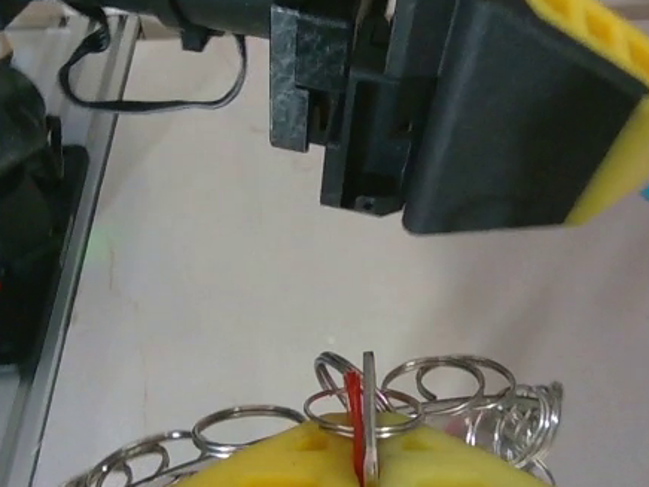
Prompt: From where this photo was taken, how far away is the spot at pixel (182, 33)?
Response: 15.9 cm.

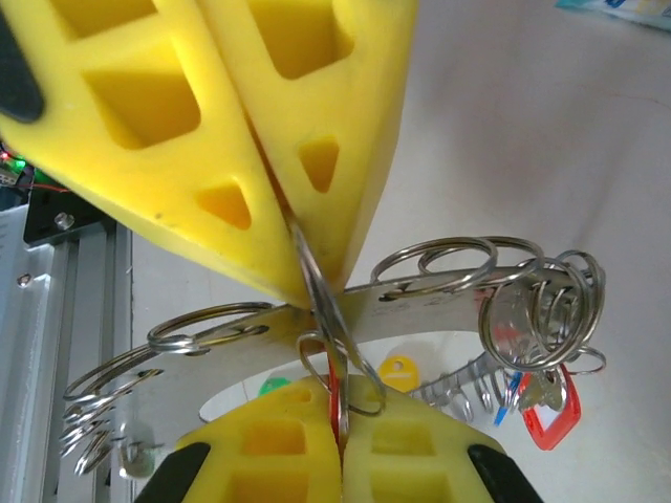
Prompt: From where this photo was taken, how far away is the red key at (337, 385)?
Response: 7.7 cm.

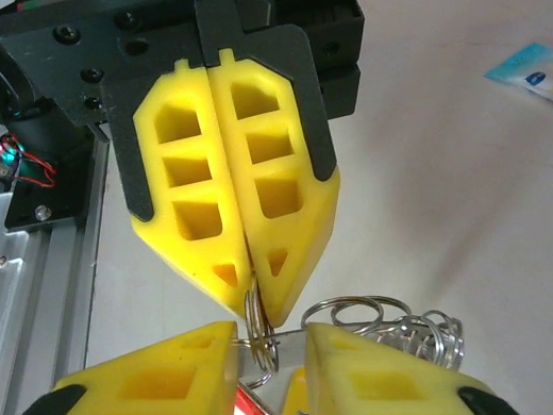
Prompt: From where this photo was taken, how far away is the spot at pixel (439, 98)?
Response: 44.3 cm.

